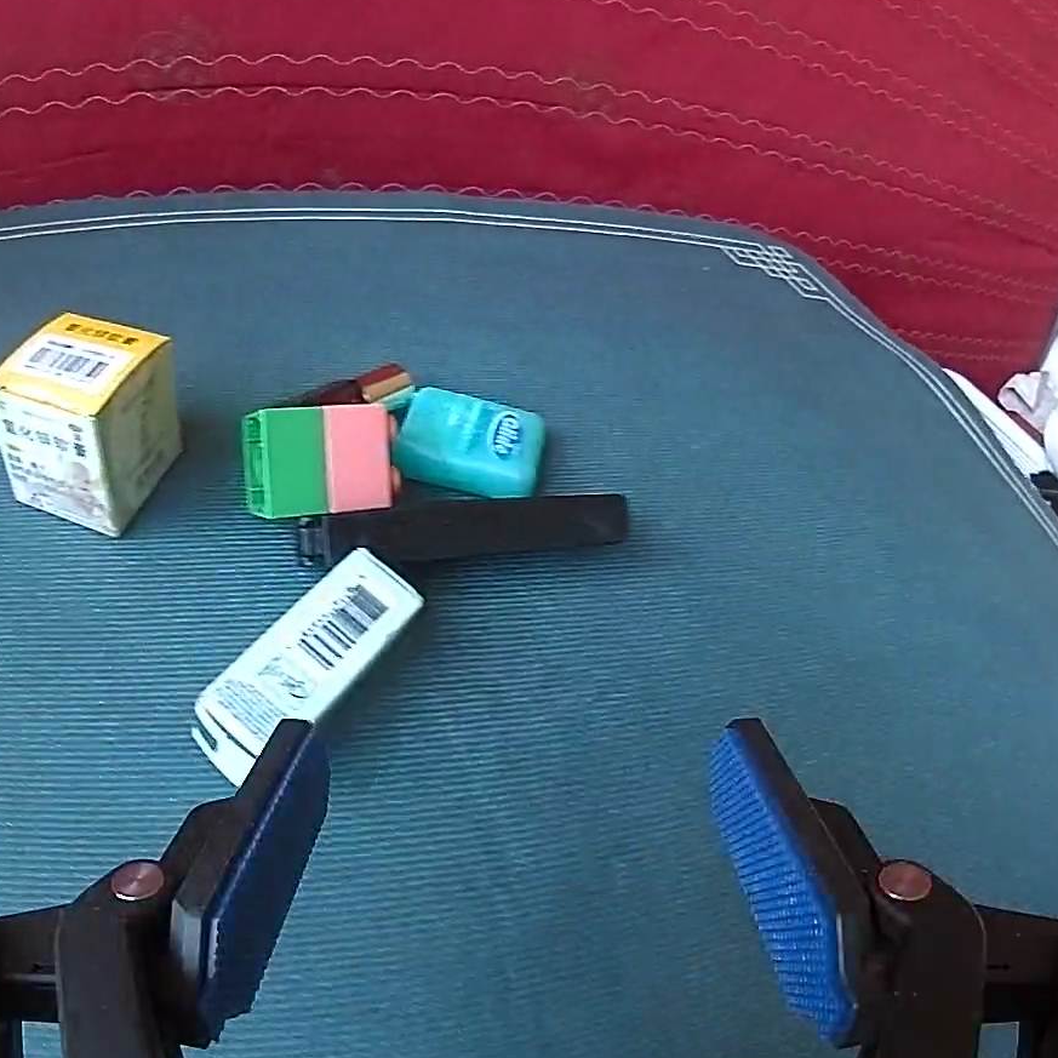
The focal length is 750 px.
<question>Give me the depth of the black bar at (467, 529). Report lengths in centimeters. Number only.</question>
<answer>21.7</answer>
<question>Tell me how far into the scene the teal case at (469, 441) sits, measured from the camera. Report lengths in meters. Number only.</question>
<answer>0.253</answer>
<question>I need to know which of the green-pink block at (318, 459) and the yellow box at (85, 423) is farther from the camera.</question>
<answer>green-pink block</answer>
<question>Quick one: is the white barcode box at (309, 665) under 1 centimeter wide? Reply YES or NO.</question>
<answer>NO</answer>
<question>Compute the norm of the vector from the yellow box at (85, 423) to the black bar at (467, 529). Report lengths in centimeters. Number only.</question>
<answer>11.4</answer>
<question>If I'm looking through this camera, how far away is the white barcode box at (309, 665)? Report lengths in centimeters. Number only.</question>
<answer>17.2</answer>
